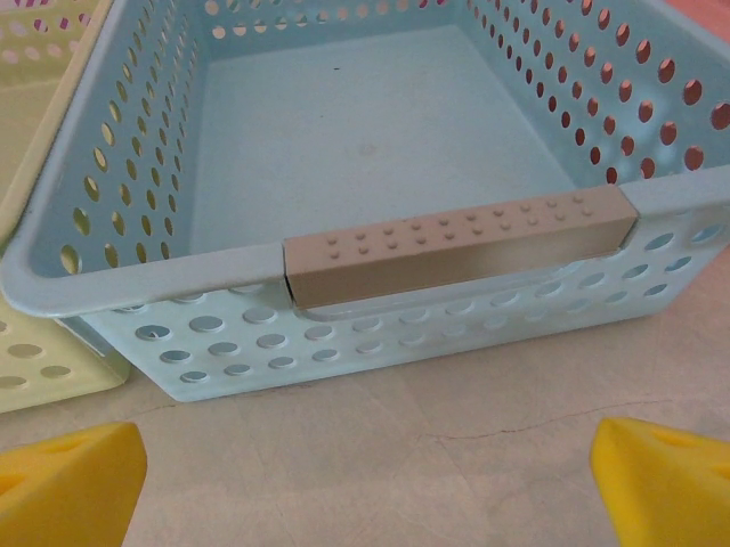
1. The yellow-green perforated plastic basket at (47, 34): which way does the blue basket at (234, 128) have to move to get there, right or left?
left
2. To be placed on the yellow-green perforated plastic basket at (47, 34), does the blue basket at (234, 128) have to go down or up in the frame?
up
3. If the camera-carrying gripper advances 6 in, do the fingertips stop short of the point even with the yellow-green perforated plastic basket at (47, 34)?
Yes
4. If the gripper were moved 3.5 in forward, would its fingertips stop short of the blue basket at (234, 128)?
Yes
